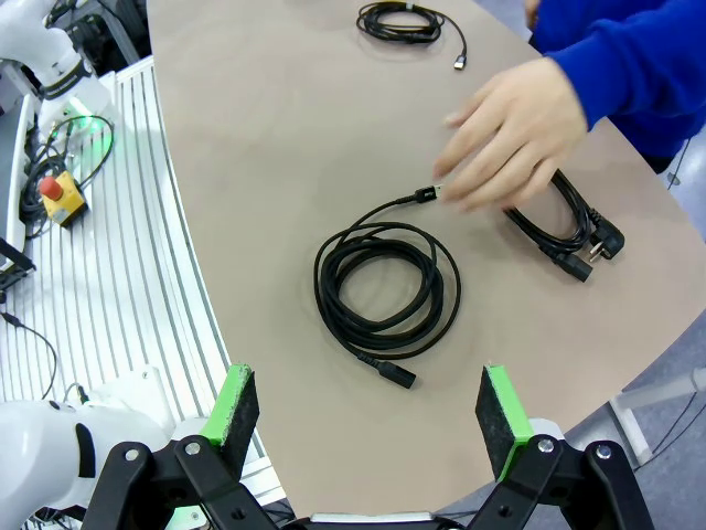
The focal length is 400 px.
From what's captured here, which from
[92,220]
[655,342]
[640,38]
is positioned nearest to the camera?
[640,38]

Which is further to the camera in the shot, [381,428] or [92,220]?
[92,220]

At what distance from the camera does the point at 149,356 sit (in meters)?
0.532

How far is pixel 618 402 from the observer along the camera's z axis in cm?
107.0

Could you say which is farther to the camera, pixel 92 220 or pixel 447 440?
pixel 92 220

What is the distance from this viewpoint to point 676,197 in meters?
1.427

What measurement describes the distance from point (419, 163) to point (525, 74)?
188 mm

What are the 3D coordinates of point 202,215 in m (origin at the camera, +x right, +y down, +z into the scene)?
(-0.182, -0.071, 0.447)

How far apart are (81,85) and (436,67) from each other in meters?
0.768

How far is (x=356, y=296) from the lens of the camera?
1.297 feet

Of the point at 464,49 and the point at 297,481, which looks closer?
the point at 297,481

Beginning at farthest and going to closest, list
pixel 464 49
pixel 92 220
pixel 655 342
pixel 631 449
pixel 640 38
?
pixel 631 449 > pixel 92 220 > pixel 464 49 > pixel 655 342 > pixel 640 38

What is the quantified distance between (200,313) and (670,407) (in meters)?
1.534

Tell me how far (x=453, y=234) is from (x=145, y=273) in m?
0.484

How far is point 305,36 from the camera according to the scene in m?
0.579

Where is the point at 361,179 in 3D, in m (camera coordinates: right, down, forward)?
(0.007, -0.111, 0.451)

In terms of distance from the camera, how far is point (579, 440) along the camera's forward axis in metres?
1.086

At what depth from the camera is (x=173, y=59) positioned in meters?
0.594

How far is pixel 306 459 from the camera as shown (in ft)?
1.101

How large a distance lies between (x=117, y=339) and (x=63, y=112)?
1.881ft

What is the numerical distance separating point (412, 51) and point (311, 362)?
482mm

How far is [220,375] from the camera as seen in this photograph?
0.512 meters

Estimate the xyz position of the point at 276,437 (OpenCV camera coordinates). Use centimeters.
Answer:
(-7.3, 15.1, 34.5)
